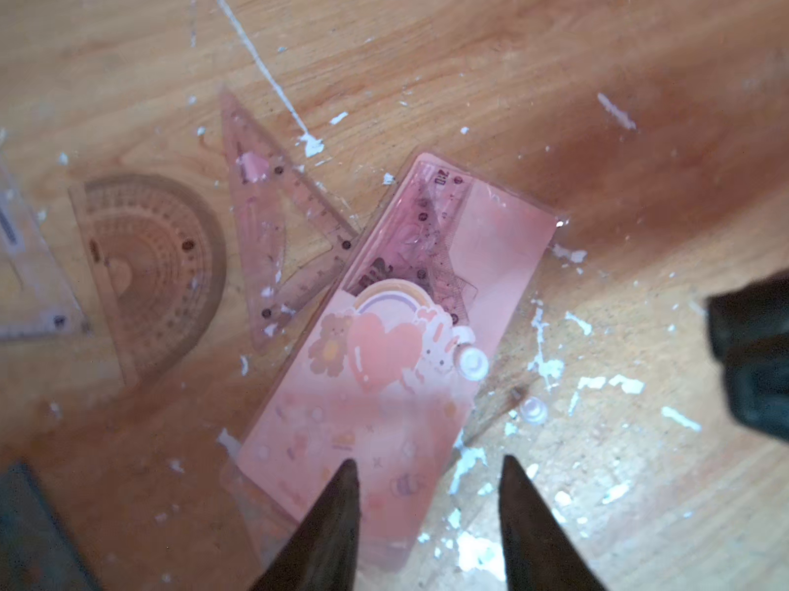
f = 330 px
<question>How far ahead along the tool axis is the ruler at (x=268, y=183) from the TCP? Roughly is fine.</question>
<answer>109 mm.</answer>
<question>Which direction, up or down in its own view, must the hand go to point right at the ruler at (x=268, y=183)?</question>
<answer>Up.</answer>
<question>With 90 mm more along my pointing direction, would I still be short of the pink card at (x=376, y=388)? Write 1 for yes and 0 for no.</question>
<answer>0</answer>
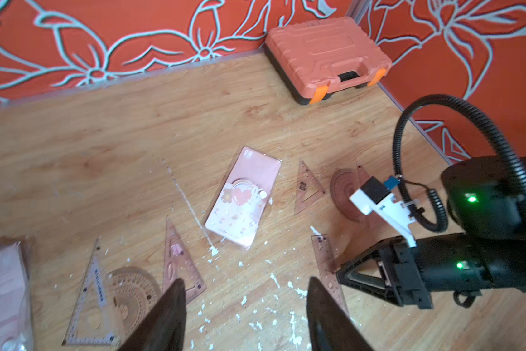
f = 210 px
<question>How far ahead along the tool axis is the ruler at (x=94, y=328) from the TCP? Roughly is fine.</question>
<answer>87 mm.</answer>
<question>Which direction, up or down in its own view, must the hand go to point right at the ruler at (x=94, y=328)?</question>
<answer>Down.</answer>
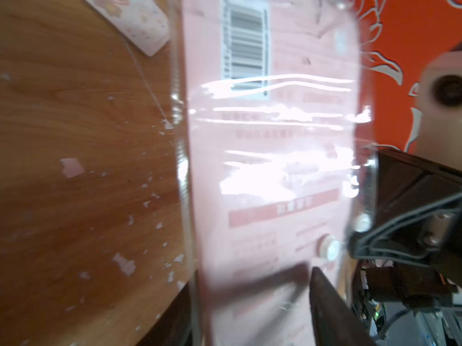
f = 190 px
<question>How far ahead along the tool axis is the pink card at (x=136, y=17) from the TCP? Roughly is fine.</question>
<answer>236 mm.</answer>
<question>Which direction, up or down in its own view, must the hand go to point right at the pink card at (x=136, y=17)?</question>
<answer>Up.</answer>
